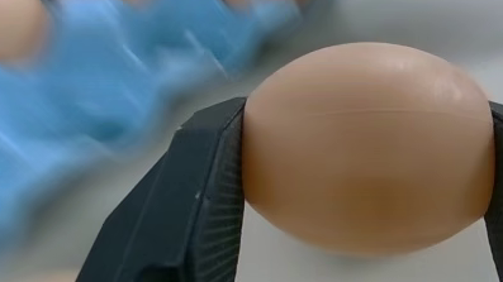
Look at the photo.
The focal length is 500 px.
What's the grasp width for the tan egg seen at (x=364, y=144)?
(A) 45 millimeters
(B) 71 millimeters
A
